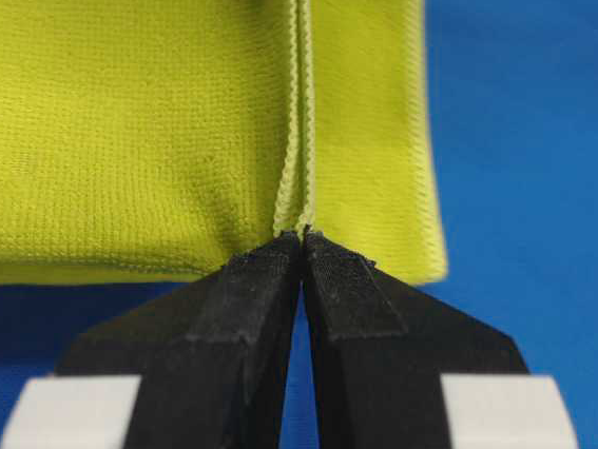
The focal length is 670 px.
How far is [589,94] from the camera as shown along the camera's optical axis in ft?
0.799

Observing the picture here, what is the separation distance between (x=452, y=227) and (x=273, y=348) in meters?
0.121

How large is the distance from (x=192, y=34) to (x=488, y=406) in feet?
0.523

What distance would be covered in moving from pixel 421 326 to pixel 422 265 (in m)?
0.113

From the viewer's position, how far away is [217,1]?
205 millimetres

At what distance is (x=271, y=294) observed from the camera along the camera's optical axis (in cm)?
11.3

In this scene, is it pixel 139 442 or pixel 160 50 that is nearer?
pixel 139 442

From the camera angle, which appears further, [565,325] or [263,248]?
[565,325]

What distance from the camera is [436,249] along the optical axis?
8.32 inches

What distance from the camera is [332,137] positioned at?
213 mm

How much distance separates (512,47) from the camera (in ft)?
0.798

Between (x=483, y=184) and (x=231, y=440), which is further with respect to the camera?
(x=483, y=184)

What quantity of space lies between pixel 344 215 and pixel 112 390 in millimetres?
137

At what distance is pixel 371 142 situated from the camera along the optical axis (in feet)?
0.709

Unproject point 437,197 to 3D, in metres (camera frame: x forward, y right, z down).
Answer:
(0.227, 0.047, -0.009)

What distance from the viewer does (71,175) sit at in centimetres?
18.8

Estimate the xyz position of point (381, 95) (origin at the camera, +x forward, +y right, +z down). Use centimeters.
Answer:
(22.1, 2.7, -4.2)

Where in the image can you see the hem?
[297, 147]
